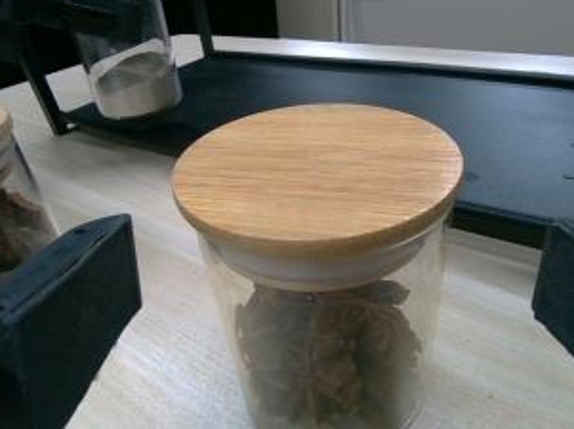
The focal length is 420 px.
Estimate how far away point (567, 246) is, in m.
0.082
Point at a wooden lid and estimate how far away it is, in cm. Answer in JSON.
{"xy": [317, 182], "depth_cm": 8.8}
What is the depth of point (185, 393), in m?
0.143
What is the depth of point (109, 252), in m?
0.079
